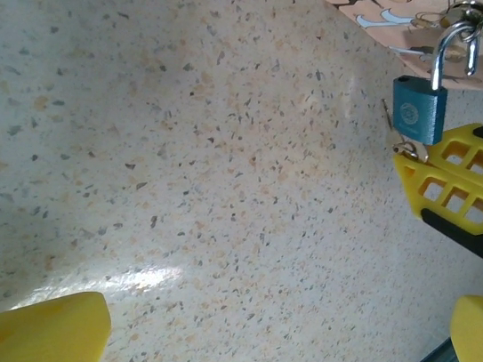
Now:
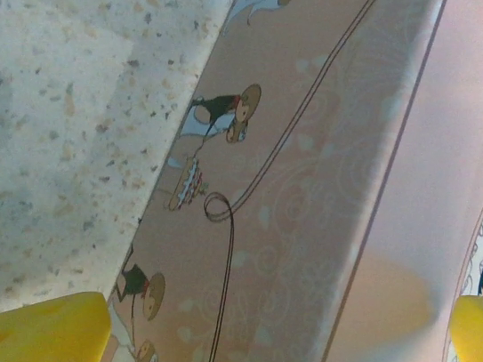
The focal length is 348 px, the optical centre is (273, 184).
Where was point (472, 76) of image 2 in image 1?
out of view
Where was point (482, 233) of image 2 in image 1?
out of view
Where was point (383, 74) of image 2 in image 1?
out of view
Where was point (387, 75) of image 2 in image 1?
out of view
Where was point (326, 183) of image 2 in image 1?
out of view
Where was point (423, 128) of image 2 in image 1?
out of view
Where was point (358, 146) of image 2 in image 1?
out of view
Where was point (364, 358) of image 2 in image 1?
out of view
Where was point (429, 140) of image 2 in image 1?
out of view
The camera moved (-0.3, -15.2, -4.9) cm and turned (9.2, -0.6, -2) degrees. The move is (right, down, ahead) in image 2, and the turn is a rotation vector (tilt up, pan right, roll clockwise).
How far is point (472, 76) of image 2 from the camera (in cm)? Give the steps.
In image 1: out of view, so can't triangulate
Estimated depth ~ 9.3 cm
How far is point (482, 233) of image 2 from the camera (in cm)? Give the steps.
In image 1: out of view, so can't triangulate
Estimated depth ~ 11.5 cm
